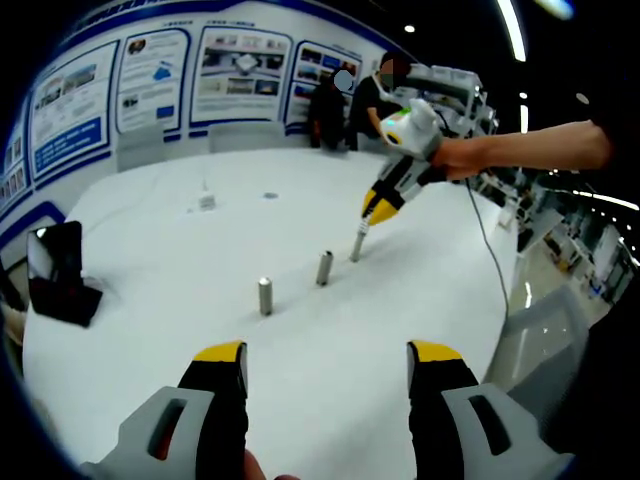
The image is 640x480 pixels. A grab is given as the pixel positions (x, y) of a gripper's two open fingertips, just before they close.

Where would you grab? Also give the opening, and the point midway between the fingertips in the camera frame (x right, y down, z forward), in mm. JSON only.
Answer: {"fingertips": [[251, 296], [280, 300]], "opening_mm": 35, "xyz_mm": [-68, 64, 240]}

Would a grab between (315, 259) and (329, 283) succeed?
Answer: Yes

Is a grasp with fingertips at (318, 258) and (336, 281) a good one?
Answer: Yes

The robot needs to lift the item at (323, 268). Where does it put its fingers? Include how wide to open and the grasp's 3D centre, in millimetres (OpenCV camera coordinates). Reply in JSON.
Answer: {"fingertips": [[311, 267], [337, 273]], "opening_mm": 37, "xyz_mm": [1, 36, 298]}

